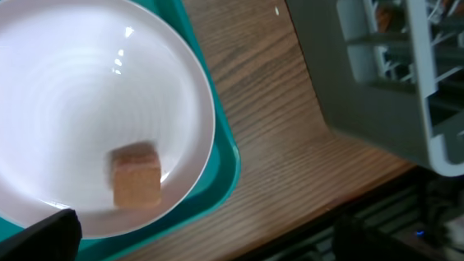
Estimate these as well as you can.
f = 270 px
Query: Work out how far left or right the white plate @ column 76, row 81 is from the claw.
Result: left: 0.097 metres
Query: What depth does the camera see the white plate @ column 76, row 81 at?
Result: 0.198 metres
